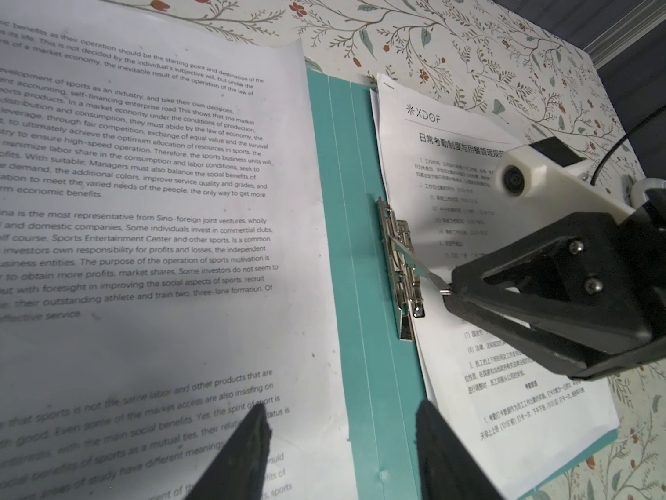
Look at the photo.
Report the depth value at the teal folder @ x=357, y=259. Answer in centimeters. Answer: 20.5 cm
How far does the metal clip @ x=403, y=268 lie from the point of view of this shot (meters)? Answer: 0.210 m
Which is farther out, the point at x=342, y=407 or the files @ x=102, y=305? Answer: The point at x=342, y=407
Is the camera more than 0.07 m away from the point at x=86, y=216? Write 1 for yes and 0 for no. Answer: 1
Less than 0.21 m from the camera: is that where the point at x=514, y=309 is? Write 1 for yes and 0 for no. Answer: 1
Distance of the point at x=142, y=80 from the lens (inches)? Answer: 7.1 in
